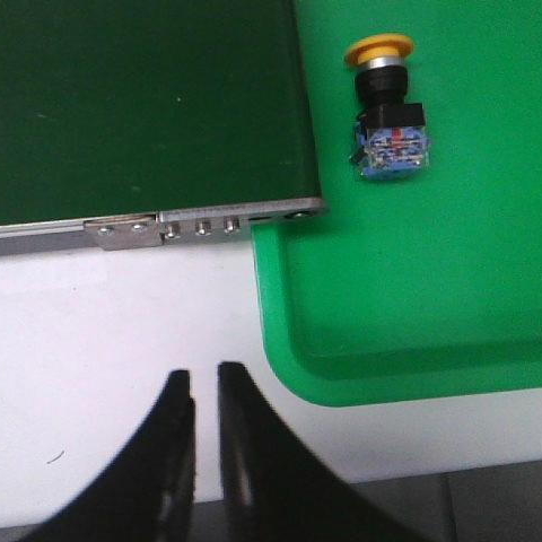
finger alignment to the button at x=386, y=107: 98 millimeters to the right, 42 millimeters up
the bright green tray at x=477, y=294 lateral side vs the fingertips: Right
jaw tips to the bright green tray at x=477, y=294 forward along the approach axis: 182 millimeters
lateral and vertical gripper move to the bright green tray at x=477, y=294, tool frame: 150 millimeters to the right, 56 millimeters down
